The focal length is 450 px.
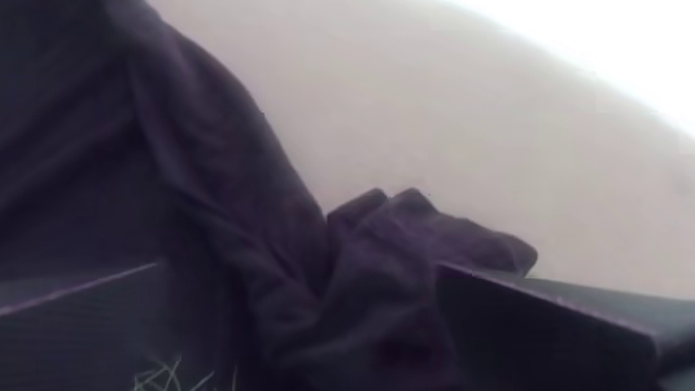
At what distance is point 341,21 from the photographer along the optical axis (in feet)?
0.88

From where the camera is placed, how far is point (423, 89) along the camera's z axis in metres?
0.25

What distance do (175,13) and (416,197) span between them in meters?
0.21

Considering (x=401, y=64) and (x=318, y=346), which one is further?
(x=401, y=64)

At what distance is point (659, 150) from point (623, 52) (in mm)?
72

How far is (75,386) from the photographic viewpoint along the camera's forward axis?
0.204 feet

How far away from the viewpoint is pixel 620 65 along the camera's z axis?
0.25 metres

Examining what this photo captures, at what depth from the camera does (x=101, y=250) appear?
22.6 centimetres

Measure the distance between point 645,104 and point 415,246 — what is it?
193mm

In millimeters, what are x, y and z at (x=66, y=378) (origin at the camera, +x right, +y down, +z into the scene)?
(-46, 32, 60)

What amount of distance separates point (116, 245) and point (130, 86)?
0.10 m

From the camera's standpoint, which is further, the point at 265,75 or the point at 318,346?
the point at 265,75

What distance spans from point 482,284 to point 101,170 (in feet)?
0.77

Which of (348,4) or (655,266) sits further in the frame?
(348,4)

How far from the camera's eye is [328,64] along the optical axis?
25.8 centimetres

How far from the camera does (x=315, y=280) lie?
0.20 meters

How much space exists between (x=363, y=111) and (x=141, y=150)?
5.19 inches

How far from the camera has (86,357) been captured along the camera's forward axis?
0.216 feet

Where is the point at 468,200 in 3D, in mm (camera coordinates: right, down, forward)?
(64, 3, 229)

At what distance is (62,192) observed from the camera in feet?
0.78

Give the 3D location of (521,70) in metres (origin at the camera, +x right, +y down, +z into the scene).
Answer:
(0.107, -0.074, 0.249)
